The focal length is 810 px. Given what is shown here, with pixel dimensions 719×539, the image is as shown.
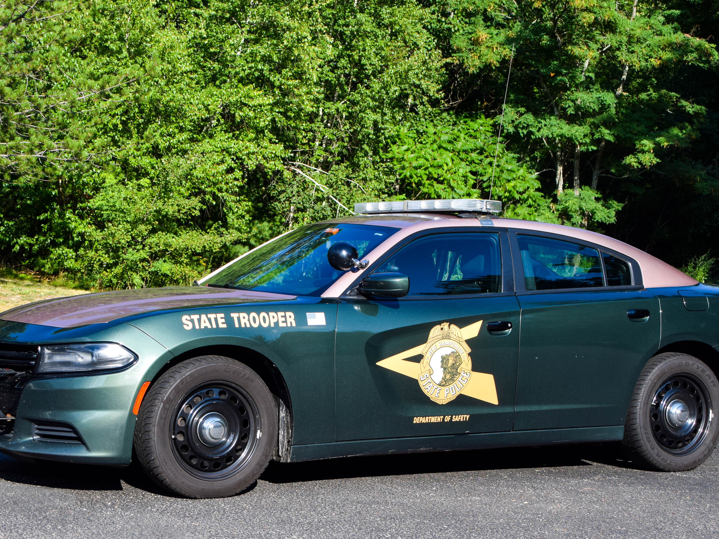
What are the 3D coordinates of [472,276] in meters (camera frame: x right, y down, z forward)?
(0.70, 0.04, 5.04)

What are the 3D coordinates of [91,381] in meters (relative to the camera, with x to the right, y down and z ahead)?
(-1.31, 0.55, 3.95)

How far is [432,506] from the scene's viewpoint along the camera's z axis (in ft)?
14.2

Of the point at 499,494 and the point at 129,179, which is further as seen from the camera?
the point at 129,179

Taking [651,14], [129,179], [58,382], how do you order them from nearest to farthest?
[58,382] < [129,179] < [651,14]

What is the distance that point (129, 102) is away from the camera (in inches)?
613

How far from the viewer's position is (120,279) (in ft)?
54.7

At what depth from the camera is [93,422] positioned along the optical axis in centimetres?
393

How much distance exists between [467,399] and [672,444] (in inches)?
64.4

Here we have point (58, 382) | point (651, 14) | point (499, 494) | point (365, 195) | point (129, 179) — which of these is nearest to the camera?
point (58, 382)

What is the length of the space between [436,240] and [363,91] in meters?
17.0

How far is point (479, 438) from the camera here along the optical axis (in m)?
4.87

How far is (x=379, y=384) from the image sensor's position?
4.58 metres

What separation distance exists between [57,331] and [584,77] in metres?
22.8

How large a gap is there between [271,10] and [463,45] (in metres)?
8.82

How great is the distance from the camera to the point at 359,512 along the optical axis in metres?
4.18

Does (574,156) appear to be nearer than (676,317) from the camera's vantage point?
No

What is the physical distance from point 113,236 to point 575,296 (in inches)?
497

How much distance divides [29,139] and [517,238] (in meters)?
10.4

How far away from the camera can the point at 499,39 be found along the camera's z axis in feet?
83.1

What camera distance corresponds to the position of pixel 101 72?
15568 mm

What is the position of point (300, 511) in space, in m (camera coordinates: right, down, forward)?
(-0.30, 1.25, 4.15)
